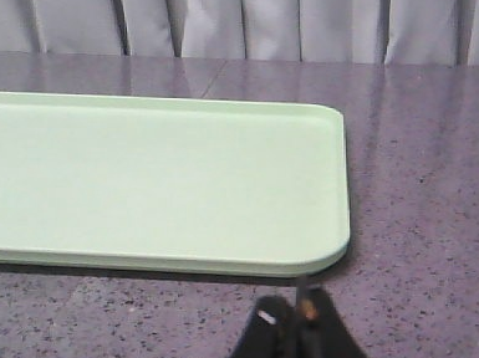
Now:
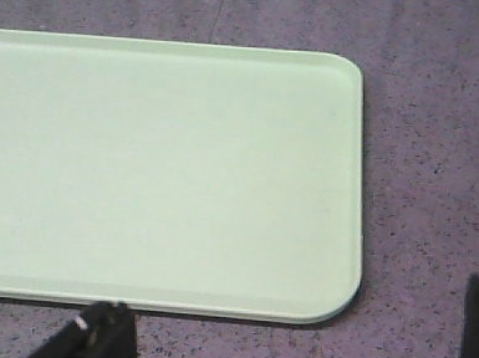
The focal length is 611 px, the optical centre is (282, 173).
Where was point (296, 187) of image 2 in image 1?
[281, 189]
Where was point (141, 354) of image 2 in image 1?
[109, 306]
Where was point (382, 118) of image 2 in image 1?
[365, 149]
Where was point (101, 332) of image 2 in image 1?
on the gripper
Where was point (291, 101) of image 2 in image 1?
[275, 138]
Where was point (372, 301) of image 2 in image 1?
[363, 266]
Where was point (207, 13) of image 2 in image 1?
[195, 91]
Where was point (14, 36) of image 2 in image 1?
[8, 99]
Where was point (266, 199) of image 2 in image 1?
[250, 197]
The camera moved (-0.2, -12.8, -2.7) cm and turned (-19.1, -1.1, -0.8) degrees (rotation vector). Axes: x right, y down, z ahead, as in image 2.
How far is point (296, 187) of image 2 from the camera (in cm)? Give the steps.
Match in image 1: (281, 189)
Lens distortion: small
Without the rotation = (281, 189) rotated by (19.1, 1.1, 0.8) degrees = (294, -21)
Parallax in y = -21 - 187 = -208 px
Pixels from centre = -21 - 173 = -194 px
Depth = (focal length · move down - pixels from centre · move ahead) / parallax = (611 · (-12.8) - (-194) · (-2.7)) / (-208) = (-7820.8 - 523.8) / (-208) = -8344.6 / (-208) = 40.1 cm
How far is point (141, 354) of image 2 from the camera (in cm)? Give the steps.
Match in image 1: (109, 306)
Lens distortion: small
Without the rotation = (109, 306) rotated by (19.1, 1.1, 0.8) degrees = (124, 97)
Parallax in y = 97 - 354 = -257 px
Pixels from centre = 97 - 173 = -76 px
Depth = (focal length · move down - pixels from centre · move ahead) / parallax = (611 · (-12.8) - (-76) · (-2.7)) / (-257) = (-7820.8 - 205.2) / (-257) = -8026 / (-257) = 31.2 cm
